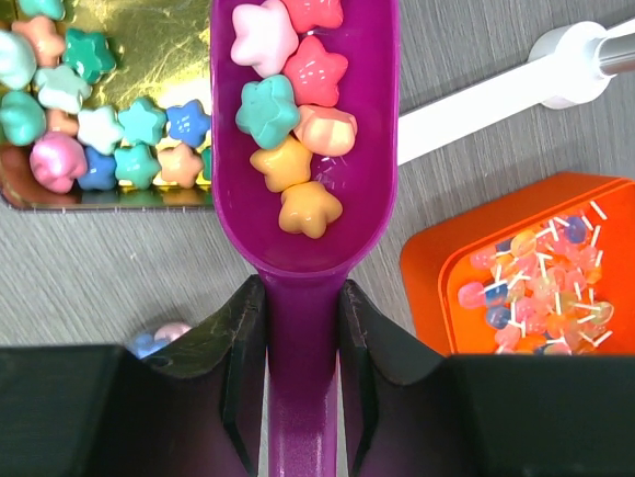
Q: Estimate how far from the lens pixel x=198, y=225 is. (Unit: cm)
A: 27.7 centimeters
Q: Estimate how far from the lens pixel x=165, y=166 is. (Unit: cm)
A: 22.4 centimeters
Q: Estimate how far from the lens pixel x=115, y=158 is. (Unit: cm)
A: 22.1 centimeters
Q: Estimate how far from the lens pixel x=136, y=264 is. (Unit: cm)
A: 26.9 centimeters
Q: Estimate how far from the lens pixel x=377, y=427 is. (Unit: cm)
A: 6.1 centimeters
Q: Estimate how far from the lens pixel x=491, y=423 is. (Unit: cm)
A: 3.3 centimeters
